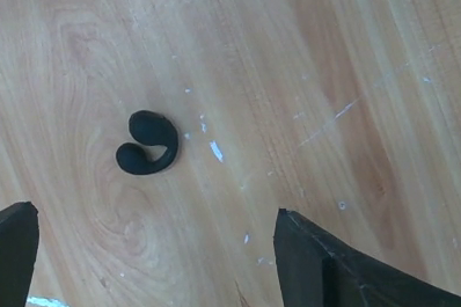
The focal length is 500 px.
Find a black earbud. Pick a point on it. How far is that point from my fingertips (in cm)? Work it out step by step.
Where the fingertips would meet: pixel (153, 219), depth ≈ 14.9 cm
Black earbud: pixel (152, 130), depth ≈ 19.6 cm
Ahead = object depth - fingertip depth = 19.6 - 14.9 = 4.7 cm
Right of the fingertips ≈ -0.2 cm
Down from the fingertips ≈ -2.9 cm
Straight-line distance = sqrt(ahead^2 + right^2 + down^2) = sqrt(4.7^2 + (-0.2)^2 + (-2.9)^2) = 5.5 cm
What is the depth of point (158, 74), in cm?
20.2
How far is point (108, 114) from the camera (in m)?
0.208
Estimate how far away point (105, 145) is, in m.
0.210
